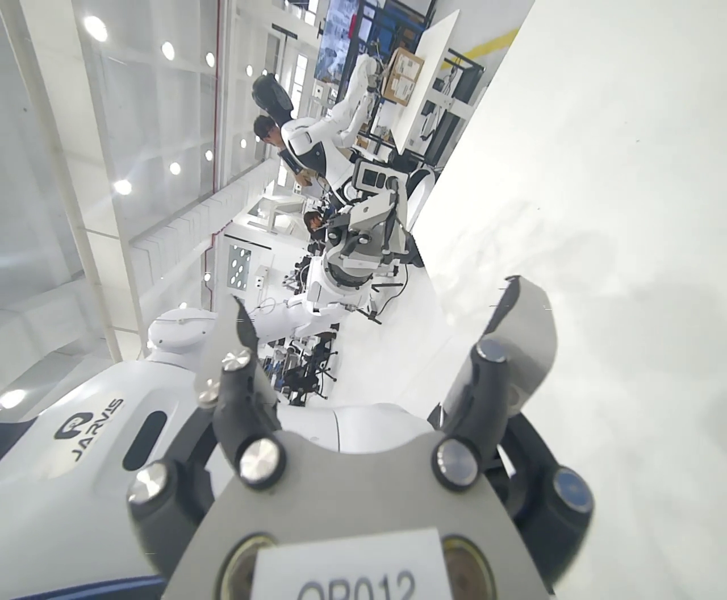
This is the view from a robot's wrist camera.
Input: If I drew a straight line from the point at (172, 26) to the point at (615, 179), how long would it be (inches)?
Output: 196.3 inches
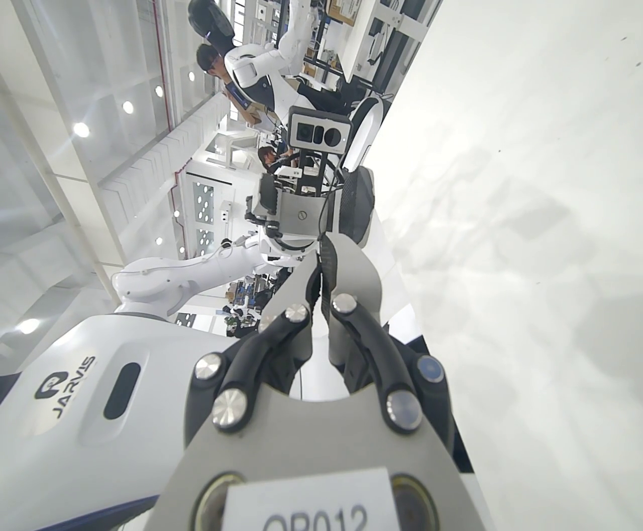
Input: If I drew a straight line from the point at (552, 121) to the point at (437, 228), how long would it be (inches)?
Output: 5.7 inches
